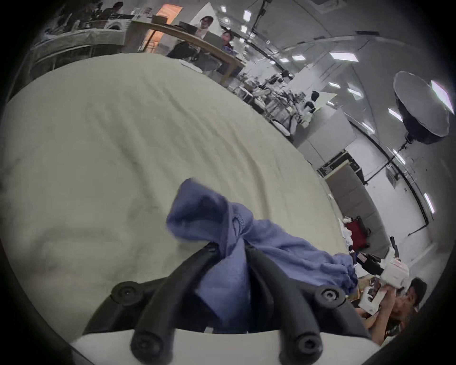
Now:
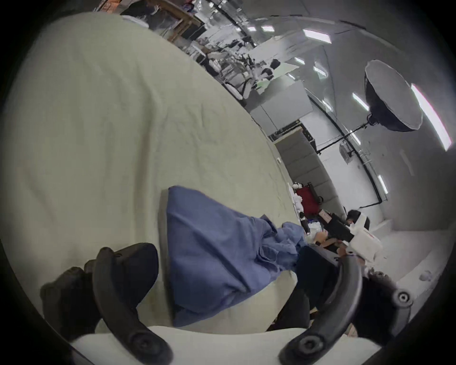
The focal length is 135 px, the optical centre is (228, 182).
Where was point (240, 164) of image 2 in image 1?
[306, 207]
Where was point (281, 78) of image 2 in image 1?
[322, 108]
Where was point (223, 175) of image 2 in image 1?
[299, 217]
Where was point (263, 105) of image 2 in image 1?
[309, 139]
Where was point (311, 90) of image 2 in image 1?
[350, 114]
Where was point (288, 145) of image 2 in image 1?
[337, 180]
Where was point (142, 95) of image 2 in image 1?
[244, 158]
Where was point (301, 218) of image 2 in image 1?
[350, 251]
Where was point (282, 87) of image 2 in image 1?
[325, 118]
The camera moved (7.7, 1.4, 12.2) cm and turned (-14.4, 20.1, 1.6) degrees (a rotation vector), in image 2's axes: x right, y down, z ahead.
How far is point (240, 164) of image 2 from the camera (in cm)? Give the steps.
Match in image 1: (306, 207)
Lens distortion: too large to triangulate
Depth ≈ 37.0 cm
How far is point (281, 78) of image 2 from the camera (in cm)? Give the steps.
Match in image 1: (322, 108)
Lens distortion: too large to triangulate
Depth ≈ 278.7 cm
